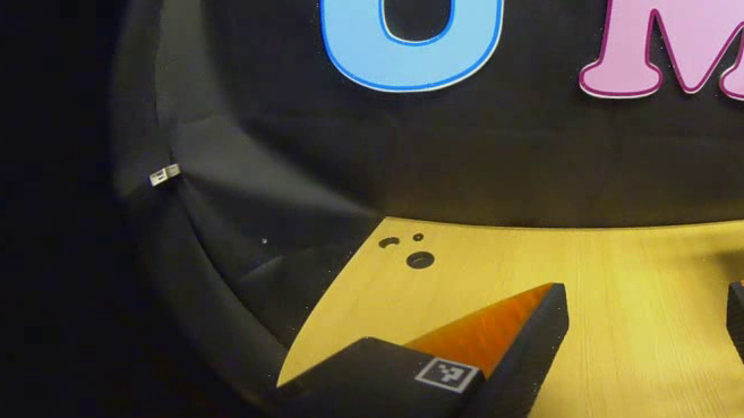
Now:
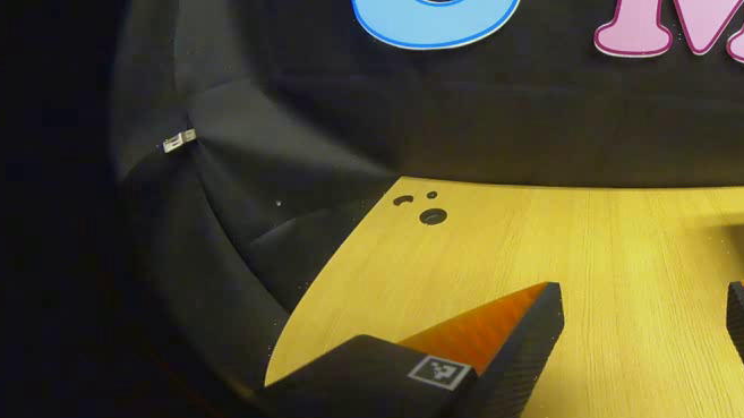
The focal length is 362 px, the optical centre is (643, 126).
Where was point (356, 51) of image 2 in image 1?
[331, 91]
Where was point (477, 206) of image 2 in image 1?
[465, 249]
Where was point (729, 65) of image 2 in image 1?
[723, 102]
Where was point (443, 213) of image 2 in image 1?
[430, 256]
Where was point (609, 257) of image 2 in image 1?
[605, 303]
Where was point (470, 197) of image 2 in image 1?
[457, 239]
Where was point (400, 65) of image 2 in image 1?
[377, 106]
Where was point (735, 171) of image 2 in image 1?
[730, 207]
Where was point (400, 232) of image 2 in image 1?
[388, 275]
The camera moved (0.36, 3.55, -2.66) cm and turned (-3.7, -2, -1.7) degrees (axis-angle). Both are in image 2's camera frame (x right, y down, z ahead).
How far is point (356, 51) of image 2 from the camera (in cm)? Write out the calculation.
In image 1: (331, 91)
Lens distortion: too large to triangulate
Depth ≈ 44.0 cm
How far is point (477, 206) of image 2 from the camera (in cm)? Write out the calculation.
In image 1: (465, 249)
Lens distortion: too large to triangulate
Depth ≈ 62.5 cm
